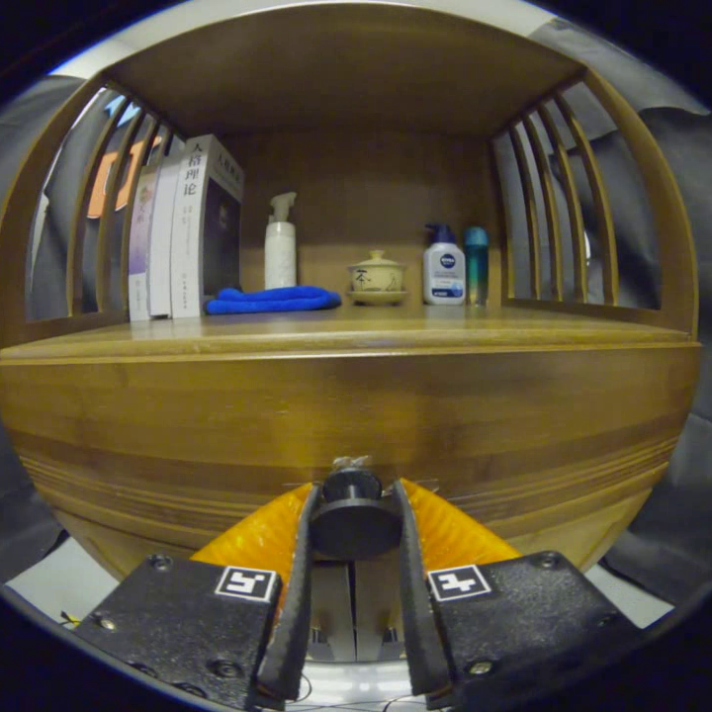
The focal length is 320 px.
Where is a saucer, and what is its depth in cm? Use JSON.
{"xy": [378, 299], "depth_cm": 40.5}
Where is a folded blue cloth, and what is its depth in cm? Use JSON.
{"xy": [273, 300], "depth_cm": 32.4}
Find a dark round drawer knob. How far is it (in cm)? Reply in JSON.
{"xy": [352, 517], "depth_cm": 9.8}
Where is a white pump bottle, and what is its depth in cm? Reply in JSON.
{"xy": [280, 247], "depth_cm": 40.2}
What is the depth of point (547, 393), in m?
0.131
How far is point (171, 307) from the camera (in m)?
0.304
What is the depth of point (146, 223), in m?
0.276
